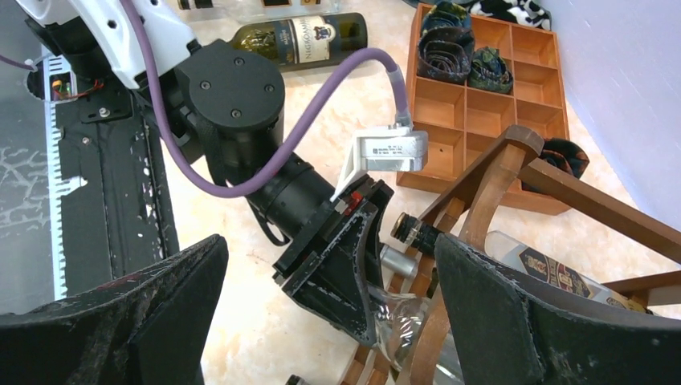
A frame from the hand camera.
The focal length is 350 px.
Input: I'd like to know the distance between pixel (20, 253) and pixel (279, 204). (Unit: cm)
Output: Roughly 40.0 centimeters.
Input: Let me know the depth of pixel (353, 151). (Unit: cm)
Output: Roughly 23.6 centimeters.
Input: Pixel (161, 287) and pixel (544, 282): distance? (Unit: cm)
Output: Roughly 10.5 centimeters.
